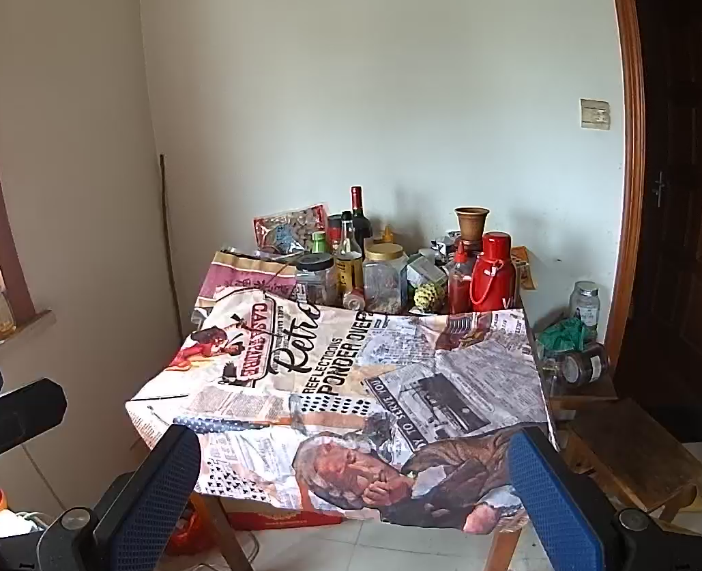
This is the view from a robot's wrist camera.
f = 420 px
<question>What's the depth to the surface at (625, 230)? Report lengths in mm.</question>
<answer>It's about 1044 mm away.</answer>
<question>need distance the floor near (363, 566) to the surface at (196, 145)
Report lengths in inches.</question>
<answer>They're about 56 in apart.</answer>
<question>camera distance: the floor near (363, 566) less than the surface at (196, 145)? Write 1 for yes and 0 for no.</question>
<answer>1</answer>
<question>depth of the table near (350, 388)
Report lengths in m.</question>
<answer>About 0.72 m from the camera.</answer>
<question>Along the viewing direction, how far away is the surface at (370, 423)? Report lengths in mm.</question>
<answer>Estimated at 626 mm.</answer>
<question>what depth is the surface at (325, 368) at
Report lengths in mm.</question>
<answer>That's 792 mm.</answer>
